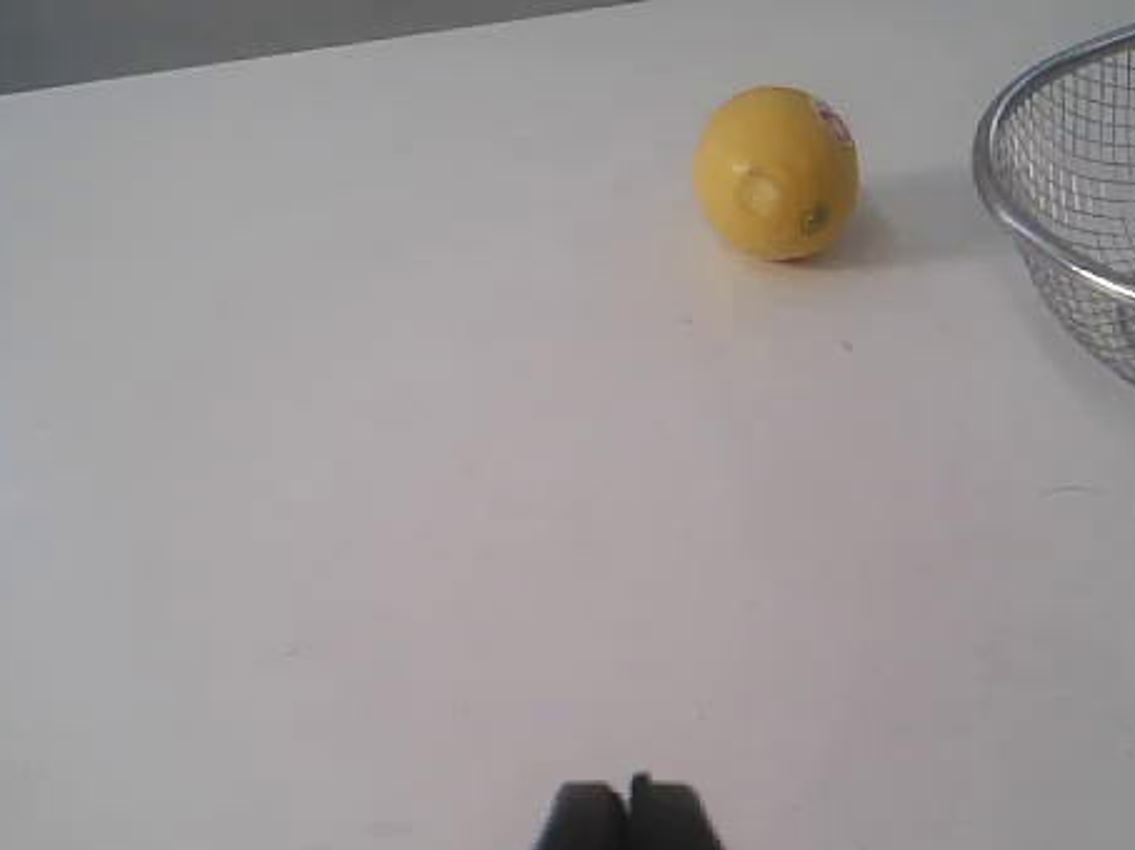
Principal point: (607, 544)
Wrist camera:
What translation vector, in cm, points from the camera to the yellow lemon? Axes: x right, y down, z forward. Answer: (5.6, -13.0, 41.2)
